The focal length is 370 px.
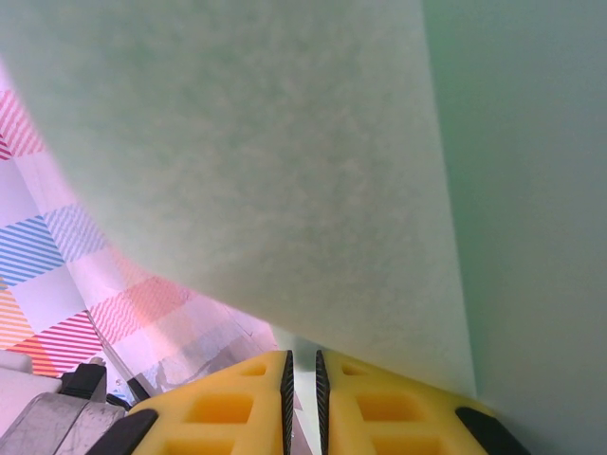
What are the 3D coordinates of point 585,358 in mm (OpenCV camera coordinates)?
(35, 16, 45)

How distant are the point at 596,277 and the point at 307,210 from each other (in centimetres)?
4.1

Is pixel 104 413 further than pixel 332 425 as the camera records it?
Yes

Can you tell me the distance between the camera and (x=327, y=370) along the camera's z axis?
3.07 inches

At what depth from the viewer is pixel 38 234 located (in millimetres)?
551

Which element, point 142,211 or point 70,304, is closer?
point 142,211

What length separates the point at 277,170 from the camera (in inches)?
2.50

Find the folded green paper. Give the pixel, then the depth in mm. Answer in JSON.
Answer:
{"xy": [285, 171], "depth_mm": 63}

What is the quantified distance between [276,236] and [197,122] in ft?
0.080

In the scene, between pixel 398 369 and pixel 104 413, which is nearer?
pixel 398 369

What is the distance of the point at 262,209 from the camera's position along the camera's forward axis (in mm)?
68

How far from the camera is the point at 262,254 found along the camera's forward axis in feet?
0.239

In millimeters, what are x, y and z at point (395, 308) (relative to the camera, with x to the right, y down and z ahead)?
(17, 14, 65)

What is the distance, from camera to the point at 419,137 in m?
0.050

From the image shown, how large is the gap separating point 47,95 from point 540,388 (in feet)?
0.286

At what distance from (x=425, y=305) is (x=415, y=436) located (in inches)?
0.78

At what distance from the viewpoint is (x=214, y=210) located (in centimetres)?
6.9

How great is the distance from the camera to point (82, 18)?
5.5cm
